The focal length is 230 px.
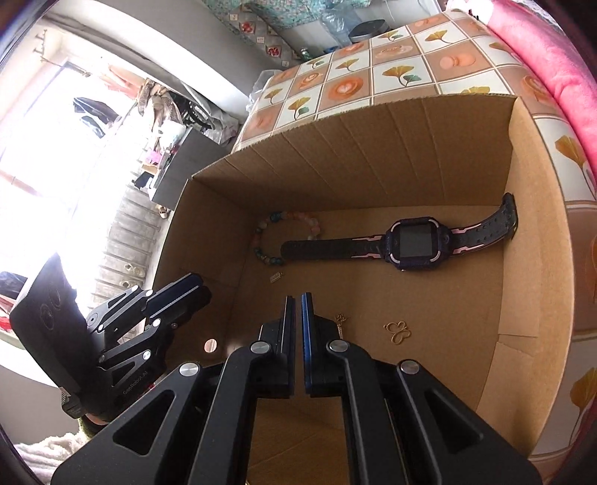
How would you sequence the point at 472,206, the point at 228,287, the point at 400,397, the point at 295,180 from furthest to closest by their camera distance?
the point at 228,287 → the point at 295,180 → the point at 472,206 → the point at 400,397

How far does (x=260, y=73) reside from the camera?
1314mm

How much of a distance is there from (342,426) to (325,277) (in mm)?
145

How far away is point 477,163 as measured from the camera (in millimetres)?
105

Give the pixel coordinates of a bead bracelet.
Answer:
(261, 239)

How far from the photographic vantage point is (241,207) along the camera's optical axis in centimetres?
29.1

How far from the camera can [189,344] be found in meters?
0.237

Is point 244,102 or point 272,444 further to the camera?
point 244,102

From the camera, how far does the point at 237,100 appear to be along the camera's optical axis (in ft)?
4.634

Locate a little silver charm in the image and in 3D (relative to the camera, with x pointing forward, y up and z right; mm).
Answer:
(275, 277), at (257, -33, -23)

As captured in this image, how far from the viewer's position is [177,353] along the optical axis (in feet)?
0.733

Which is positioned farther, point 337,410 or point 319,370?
point 337,410

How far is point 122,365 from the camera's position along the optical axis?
4.22 inches

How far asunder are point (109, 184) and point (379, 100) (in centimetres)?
250.3

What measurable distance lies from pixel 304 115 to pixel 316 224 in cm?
22.4

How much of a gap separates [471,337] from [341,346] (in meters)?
0.123

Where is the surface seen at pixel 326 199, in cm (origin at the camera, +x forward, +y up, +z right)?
(22.0, 4.8, 2.9)

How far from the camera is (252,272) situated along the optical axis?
0.928 feet

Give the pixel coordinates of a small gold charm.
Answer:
(340,320)

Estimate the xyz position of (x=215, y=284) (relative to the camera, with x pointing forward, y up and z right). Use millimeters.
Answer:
(266, -44, -99)
